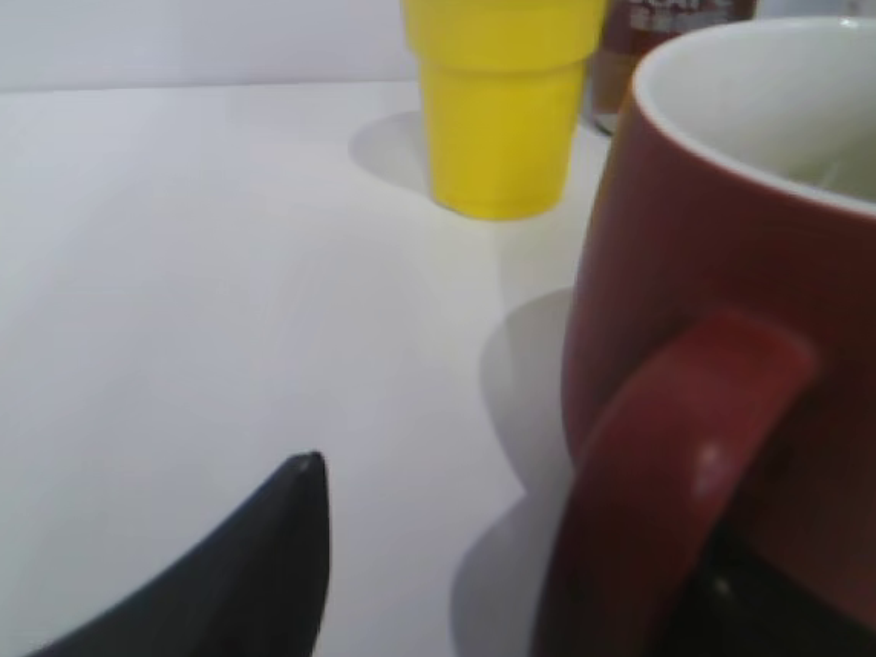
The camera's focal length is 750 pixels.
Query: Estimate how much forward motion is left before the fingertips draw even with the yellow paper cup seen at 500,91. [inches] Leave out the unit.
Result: 5.0
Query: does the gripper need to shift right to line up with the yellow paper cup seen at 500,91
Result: yep
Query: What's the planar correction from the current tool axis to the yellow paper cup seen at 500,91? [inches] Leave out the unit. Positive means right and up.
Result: (0.5, 2.2)
